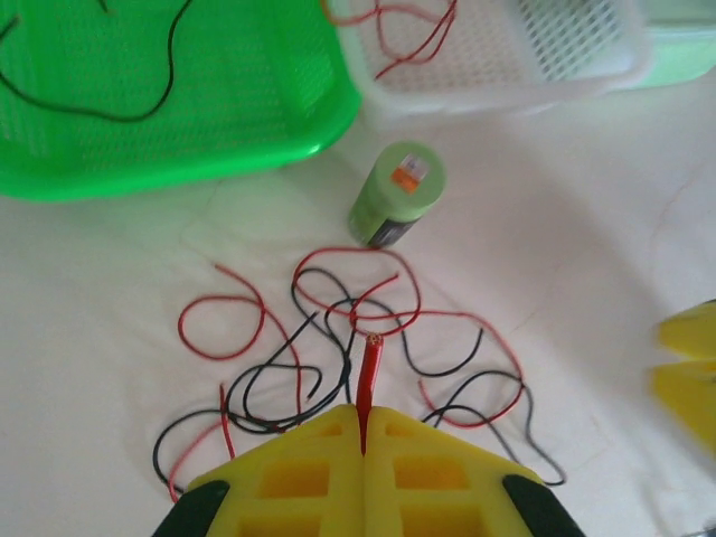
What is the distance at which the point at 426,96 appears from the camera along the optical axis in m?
0.312

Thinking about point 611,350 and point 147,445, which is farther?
point 611,350

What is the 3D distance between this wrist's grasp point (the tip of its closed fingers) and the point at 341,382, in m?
0.269

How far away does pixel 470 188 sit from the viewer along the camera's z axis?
421 millimetres

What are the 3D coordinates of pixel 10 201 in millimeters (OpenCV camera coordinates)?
(-271, -51, 339)

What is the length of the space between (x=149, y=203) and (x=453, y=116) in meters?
0.286

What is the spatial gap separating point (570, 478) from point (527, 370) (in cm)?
9.7

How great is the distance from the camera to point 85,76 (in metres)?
0.367

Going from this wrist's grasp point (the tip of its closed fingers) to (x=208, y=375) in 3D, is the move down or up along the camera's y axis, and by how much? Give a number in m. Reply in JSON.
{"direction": "down", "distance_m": 0.048}

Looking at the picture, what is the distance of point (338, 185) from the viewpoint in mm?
395

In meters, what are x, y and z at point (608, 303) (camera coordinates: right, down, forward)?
(0.242, 0.035, 0.424)

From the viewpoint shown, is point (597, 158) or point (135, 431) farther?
point (597, 158)

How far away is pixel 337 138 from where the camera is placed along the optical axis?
1.002 ft

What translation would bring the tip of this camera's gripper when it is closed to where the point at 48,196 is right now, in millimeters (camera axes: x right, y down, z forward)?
(-186, -77, 165)

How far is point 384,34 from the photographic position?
43.1 cm

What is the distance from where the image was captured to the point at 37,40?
35.7 cm

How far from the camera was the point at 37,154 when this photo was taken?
32.2 centimetres

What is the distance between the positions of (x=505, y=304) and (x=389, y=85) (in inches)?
9.19

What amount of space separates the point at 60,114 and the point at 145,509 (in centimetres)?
31.2

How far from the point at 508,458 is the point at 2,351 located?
403mm

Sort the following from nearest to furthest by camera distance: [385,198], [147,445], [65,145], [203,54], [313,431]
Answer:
1. [313,431]
2. [385,198]
3. [147,445]
4. [65,145]
5. [203,54]

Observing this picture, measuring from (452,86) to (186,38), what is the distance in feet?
0.831

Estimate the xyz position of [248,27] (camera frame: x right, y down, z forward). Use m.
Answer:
(-0.103, -0.224, 0.408)

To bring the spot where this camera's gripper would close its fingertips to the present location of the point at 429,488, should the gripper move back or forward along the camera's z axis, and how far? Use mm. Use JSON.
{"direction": "back", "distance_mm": 21}

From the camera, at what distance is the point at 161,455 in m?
0.322

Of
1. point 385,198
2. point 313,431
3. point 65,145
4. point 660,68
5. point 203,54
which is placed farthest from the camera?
point 660,68

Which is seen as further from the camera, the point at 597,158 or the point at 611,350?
the point at 597,158
